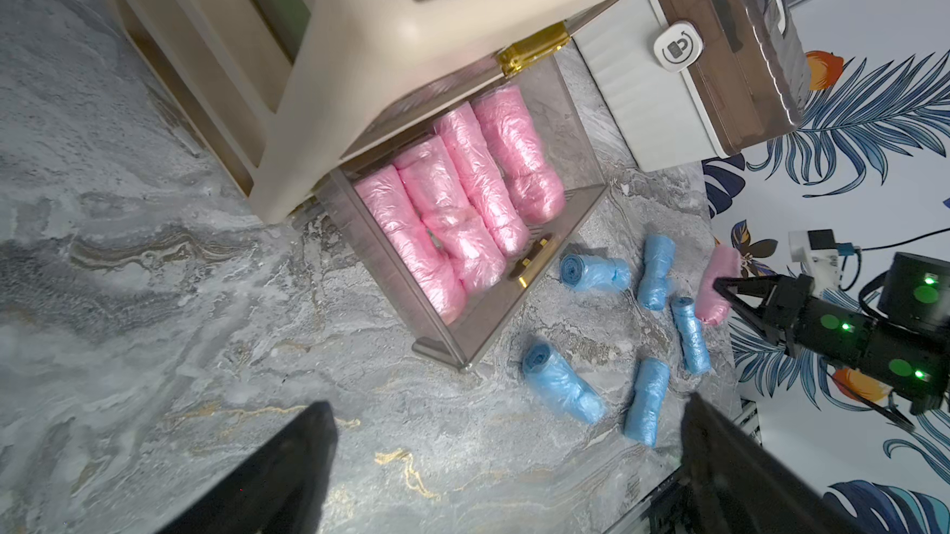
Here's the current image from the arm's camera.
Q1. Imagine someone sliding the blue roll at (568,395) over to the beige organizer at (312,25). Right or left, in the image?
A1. left

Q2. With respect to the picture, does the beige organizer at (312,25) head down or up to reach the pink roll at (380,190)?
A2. down

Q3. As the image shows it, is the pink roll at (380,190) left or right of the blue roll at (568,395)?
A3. left

